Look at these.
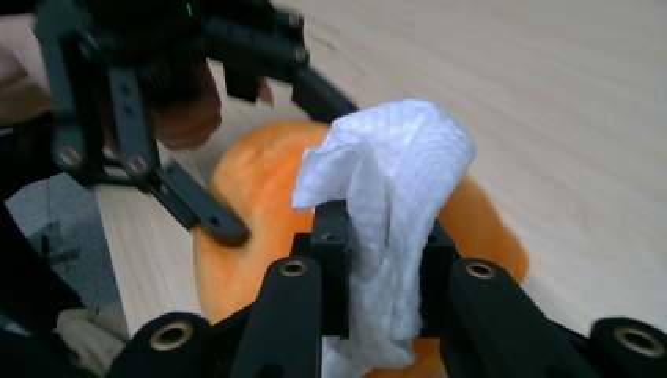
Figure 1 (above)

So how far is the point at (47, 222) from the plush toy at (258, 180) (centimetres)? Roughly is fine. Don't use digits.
one hundred fifty-one centimetres
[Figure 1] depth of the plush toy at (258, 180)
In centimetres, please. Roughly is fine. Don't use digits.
eleven centimetres
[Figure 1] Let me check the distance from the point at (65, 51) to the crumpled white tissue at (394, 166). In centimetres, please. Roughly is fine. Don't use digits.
fourteen centimetres
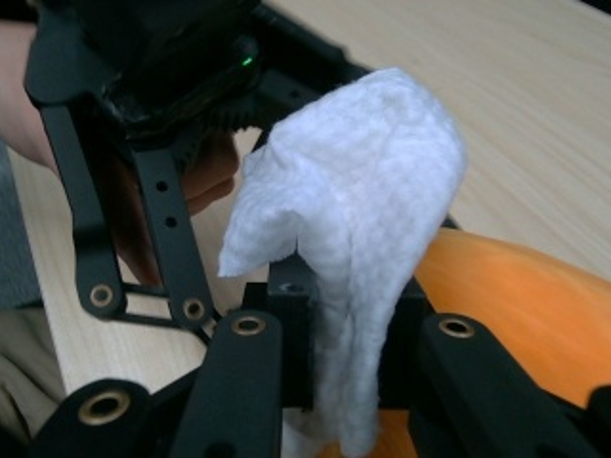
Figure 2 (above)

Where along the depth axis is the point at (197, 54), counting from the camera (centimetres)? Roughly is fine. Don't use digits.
ten centimetres
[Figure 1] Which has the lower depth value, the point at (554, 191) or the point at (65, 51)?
the point at (65, 51)
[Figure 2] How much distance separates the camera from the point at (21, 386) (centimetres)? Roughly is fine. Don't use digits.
twenty-six centimetres
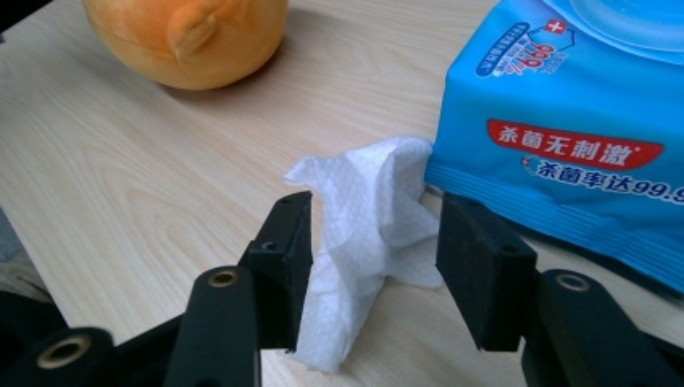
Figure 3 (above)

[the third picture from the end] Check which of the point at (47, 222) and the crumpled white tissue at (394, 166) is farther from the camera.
the point at (47, 222)
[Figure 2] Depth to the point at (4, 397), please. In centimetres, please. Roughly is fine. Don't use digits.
twenty-six centimetres
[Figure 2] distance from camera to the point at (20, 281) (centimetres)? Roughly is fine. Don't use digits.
ninety-one centimetres
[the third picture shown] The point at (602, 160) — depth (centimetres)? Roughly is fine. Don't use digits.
eleven centimetres
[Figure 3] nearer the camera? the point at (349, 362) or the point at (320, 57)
the point at (349, 362)
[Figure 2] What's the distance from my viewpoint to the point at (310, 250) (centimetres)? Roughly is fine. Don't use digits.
eight centimetres
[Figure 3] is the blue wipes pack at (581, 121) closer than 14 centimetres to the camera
yes
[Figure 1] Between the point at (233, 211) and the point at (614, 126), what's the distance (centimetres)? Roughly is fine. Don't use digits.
twenty-five centimetres
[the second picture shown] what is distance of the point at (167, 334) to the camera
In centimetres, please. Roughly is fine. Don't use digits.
twenty-one centimetres
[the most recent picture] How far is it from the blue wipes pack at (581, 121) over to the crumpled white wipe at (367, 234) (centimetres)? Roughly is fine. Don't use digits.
eight centimetres
